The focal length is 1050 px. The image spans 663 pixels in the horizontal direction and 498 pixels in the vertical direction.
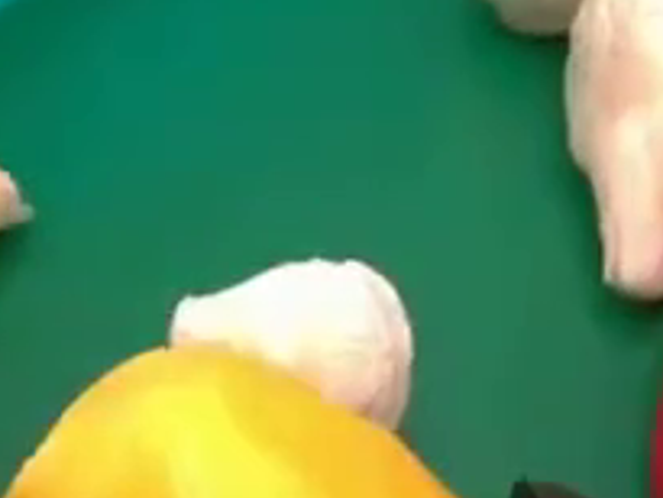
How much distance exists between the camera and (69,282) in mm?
173

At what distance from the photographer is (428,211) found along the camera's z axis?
193mm

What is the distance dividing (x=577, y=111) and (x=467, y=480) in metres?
0.072

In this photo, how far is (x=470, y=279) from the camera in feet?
0.598

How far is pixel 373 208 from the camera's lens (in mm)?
192

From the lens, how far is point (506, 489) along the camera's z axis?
155 mm

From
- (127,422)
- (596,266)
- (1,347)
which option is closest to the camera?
(127,422)

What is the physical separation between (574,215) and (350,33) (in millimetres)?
63

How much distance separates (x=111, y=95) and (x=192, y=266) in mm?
49

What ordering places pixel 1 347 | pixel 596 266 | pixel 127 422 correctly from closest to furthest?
pixel 127 422, pixel 1 347, pixel 596 266

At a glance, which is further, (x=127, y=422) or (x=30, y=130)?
(x=30, y=130)

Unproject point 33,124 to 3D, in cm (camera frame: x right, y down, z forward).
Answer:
(-5.8, -2.4, 19.9)

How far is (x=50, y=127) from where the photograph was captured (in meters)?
0.199

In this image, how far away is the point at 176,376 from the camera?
96 millimetres

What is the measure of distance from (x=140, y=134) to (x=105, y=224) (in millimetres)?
25

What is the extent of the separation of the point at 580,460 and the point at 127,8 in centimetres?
13.4

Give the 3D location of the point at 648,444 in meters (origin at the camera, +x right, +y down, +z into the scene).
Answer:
(0.045, 0.029, 0.163)

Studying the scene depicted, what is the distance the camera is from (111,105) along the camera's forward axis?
0.205m

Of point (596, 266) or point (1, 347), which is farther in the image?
point (596, 266)

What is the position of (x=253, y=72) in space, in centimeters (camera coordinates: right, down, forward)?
(-1.6, -3.5, 21.6)

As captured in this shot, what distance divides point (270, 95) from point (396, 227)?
0.042 m

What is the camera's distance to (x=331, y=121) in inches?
8.16
